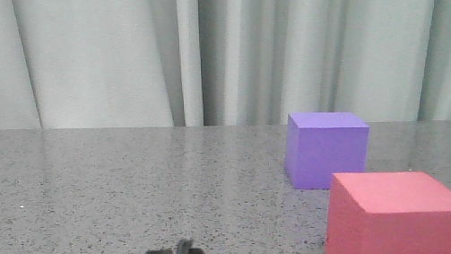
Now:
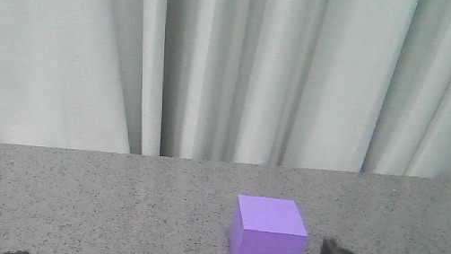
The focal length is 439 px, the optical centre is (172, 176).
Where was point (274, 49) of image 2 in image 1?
[307, 0]
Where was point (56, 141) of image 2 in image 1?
[103, 122]
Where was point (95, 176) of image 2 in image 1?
[142, 141]
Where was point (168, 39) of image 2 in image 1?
[201, 9]
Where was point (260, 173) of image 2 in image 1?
hidden
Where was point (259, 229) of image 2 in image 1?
[315, 126]
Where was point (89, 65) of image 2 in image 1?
[128, 39]
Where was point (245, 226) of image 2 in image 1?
[300, 126]
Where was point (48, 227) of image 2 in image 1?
[100, 171]
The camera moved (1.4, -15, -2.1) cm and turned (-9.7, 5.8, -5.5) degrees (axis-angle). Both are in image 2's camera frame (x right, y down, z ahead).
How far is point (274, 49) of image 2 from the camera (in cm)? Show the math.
Match in image 1: (307, 0)
Lens distortion: small
Corrected for the turn = (307, 0) rotated by (9.7, -5.8, 5.5) degrees = (289, -74)
Shift in y = -74 - 49 = -123 px
Pixels from centre = -74 - 176 = -250 px
Depth = (focal length × move down - pixels from centre × move ahead) / shift = (439 × (-15) - (-250) × (-2.1)) / (-123) = (-6585 - 525) / (-123) = -7110 / (-123) = 57.8 cm
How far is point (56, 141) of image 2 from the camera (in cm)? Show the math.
Match in image 1: (103, 122)
Lens distortion: small
Corrected for the turn = (103, 122) rotated by (9.7, -5.8, 5.5) degrees = (63, 33)
Shift in y = 33 - 141 = -108 px
Pixels from centre = 33 - 176 = -143 px
Depth = (focal length × move down - pixels from centre × move ahead) / shift = (439 × (-15) - (-143) × (-2.1)) / (-108) = (-6585 - 300.3) / (-108) = -6885.3 / (-108) = 63.8 cm
